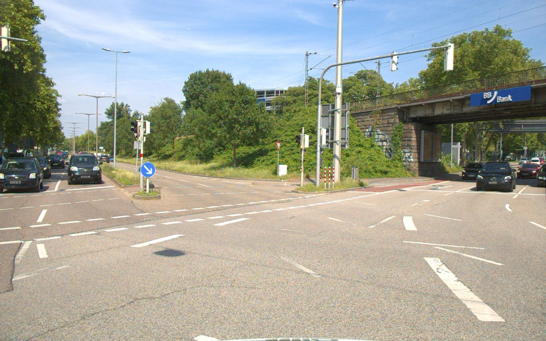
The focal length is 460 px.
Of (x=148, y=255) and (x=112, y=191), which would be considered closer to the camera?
(x=148, y=255)

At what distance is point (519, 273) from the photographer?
645 centimetres

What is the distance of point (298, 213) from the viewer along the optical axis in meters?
13.6

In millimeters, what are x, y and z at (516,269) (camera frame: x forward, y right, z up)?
(6696, 3485, -1418)

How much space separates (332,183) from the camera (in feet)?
82.8

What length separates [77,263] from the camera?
710 centimetres

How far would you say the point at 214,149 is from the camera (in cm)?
6233

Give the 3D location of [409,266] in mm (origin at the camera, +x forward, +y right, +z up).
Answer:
(6802, 1953, -1393)

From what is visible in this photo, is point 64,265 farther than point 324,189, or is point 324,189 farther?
point 324,189

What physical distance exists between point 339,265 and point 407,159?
1451 inches

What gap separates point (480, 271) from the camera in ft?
21.7

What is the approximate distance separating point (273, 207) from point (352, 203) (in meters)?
3.57

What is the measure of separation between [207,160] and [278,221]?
5291 cm

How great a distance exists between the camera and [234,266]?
6734 mm

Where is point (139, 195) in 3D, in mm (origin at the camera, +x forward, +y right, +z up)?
(18079, -5419, -1059)

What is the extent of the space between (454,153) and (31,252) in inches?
2457

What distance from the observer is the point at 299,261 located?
23.7 feet

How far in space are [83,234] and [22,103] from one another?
46084 mm

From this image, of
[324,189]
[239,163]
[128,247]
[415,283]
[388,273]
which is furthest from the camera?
[239,163]

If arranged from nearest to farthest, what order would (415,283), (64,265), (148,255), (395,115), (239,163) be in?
(415,283), (64,265), (148,255), (395,115), (239,163)

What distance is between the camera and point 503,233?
10250 mm

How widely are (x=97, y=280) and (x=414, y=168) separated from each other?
38502 mm
